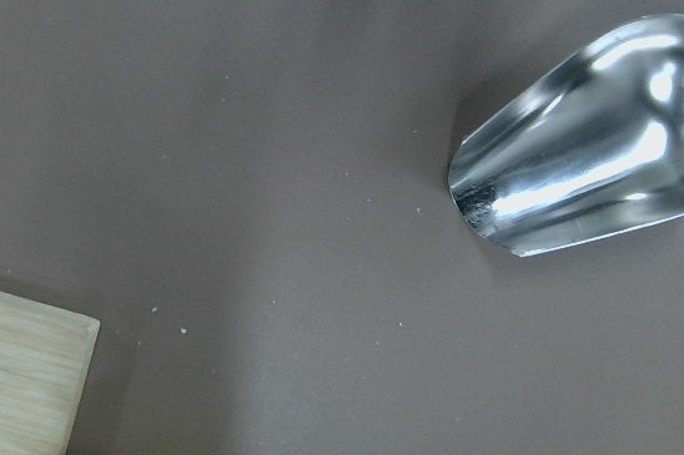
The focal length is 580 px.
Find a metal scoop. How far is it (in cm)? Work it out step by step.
Location: (587, 171)
Opposite edges: (562, 63), (609, 236)
Size in pixels = sqrt((609 - 562)**2 + (236 - 63)**2) = 179 px
Physical size ~ 9.3 cm
Distance = focal length * physical size / size in pixels = 580 * 9.3 / 179 = 30.1 cm
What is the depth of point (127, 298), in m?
0.31
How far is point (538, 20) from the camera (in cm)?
31.2
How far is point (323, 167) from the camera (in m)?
0.31
